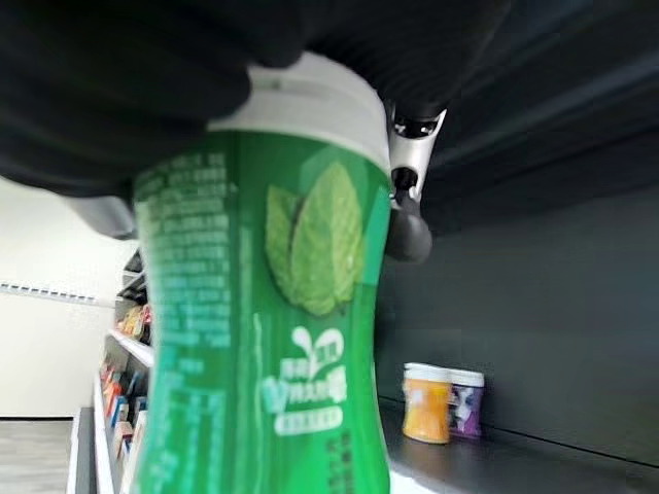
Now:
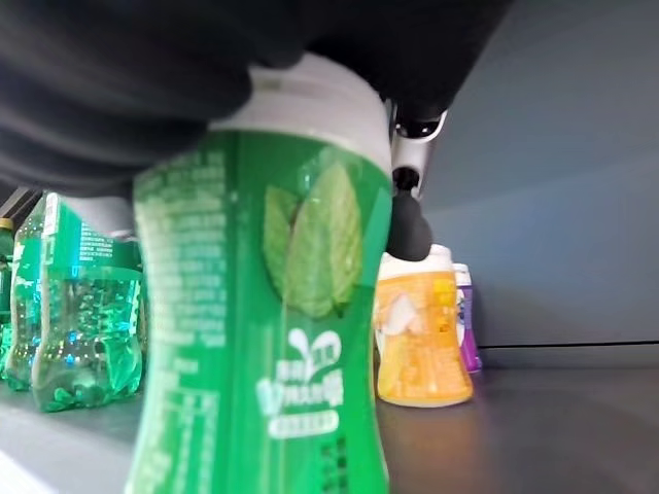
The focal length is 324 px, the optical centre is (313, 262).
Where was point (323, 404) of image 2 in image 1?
moved
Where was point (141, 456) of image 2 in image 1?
on the gripper
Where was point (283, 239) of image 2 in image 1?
moved
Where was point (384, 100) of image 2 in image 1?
on the gripper
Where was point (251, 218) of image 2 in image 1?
moved
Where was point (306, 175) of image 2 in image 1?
moved
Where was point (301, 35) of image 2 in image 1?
on the gripper
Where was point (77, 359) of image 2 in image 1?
hidden
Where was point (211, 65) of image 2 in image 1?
on the gripper
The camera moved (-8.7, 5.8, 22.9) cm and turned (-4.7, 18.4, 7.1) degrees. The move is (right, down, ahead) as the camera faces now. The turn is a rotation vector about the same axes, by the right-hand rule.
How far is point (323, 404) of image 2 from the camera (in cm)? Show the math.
Match in image 1: it moved, so can't triangulate
Depth ~ 6.1 cm
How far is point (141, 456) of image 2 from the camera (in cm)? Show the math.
Match in image 1: it moves with the camera, so can't triangulate
Depth ~ 6.2 cm
